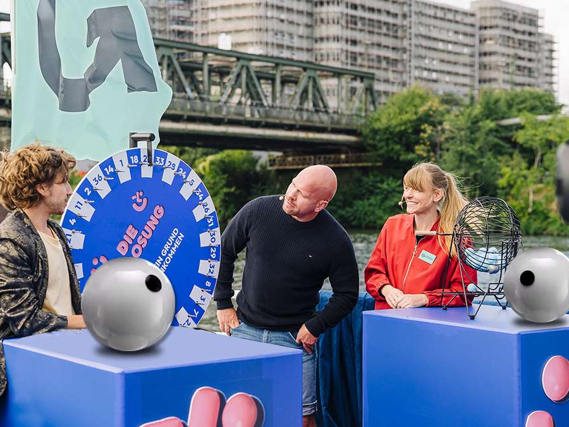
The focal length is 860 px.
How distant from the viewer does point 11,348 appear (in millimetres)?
2937

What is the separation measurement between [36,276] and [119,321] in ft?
2.26

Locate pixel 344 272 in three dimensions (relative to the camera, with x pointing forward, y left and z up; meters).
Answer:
(4.43, -0.31, -0.30)

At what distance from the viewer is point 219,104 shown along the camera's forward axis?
46.5m

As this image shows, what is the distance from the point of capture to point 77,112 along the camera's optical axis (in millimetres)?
4898

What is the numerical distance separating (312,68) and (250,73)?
7.63m

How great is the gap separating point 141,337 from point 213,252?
6.20 feet

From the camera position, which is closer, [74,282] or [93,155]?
[74,282]

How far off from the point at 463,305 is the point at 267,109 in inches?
1921

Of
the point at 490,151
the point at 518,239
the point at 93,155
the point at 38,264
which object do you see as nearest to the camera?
the point at 38,264

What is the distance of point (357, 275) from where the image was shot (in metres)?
4.45

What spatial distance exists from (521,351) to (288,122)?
4888 cm

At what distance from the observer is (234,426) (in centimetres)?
266

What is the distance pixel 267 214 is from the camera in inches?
175

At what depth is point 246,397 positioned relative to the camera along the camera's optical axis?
2690mm

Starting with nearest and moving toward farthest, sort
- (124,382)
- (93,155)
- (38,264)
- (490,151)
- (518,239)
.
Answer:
(124,382)
(38,264)
(518,239)
(93,155)
(490,151)

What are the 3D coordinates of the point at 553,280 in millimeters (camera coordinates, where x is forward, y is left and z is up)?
(3506, -1087, -271)

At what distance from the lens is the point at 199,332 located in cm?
314

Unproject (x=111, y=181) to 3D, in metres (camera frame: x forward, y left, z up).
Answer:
(4.22, 0.85, 0.16)

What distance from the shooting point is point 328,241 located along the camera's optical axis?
172 inches

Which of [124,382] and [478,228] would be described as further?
[478,228]

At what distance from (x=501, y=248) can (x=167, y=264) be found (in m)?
1.67

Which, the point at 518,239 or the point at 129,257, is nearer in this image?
the point at 129,257
